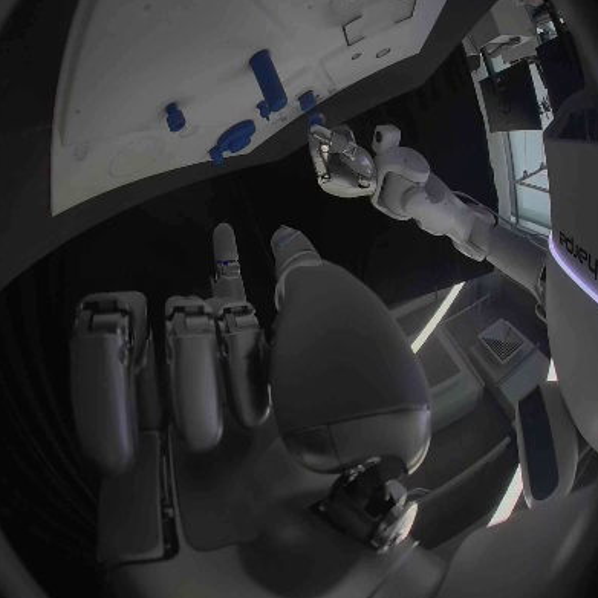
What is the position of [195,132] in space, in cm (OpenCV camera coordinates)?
(-12.7, -16.7, 20.2)

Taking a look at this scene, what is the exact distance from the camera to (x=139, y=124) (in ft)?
0.35

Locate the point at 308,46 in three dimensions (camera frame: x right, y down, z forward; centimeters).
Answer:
(1.7, -19.7, 14.3)

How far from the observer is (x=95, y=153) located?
0.345 feet

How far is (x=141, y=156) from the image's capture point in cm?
16.9

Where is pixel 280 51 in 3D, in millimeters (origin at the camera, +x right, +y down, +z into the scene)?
(-10, -172, 128)

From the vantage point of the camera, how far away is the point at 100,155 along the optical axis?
0.368 feet

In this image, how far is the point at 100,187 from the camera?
154 mm

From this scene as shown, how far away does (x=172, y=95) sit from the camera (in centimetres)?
10.4

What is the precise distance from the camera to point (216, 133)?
0.25 m

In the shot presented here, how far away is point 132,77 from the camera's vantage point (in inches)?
2.48

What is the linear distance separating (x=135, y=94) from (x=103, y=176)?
128 millimetres

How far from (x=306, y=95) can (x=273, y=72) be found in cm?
17.1

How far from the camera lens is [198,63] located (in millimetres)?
90
